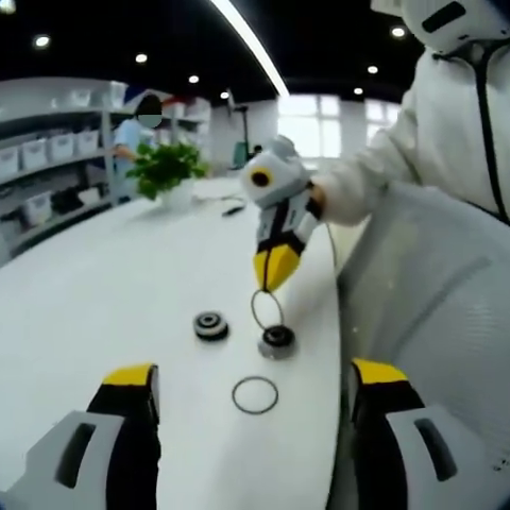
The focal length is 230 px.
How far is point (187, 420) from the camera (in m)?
0.16
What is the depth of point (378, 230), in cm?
30.4
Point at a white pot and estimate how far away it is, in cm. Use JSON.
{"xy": [176, 199], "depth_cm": 86.5}
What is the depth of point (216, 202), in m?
0.97
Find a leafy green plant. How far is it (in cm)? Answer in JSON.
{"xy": [160, 169], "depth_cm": 77.6}
